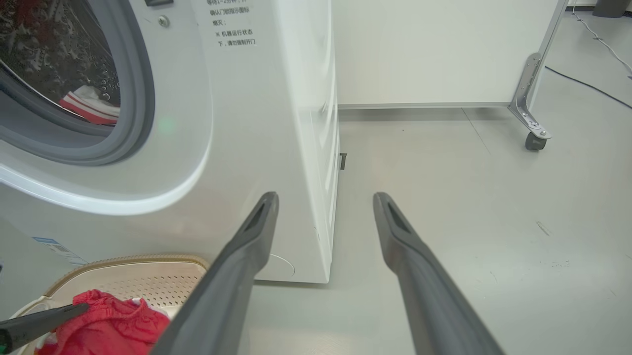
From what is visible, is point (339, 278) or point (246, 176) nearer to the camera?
point (246, 176)

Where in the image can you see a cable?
(587, 85)

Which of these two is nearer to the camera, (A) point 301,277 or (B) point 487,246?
(A) point 301,277

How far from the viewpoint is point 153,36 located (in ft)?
0.607

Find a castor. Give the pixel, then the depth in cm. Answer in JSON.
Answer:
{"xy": [535, 140], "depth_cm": 64.0}

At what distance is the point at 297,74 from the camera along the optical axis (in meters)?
0.193

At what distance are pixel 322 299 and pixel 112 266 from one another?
1.097 ft

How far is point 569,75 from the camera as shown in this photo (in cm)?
100.6

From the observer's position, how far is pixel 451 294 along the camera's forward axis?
0.059 m

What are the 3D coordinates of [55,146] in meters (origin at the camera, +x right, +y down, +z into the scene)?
(-0.322, -0.038, 0.286)

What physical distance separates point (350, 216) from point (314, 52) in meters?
0.367

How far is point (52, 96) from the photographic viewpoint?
316 millimetres

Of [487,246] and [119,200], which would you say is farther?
[487,246]

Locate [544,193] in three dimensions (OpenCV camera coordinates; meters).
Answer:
(0.534, 0.037, 0.548)

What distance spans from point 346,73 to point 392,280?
586 mm

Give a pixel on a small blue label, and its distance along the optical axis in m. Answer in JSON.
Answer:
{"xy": [55, 246], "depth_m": 0.434}

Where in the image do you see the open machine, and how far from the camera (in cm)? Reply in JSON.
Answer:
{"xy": [247, 124], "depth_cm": 21.0}

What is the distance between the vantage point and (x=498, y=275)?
0.421 metres

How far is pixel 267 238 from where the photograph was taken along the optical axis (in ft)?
0.276

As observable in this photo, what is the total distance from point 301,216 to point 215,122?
142mm

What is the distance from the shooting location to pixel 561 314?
36.1cm
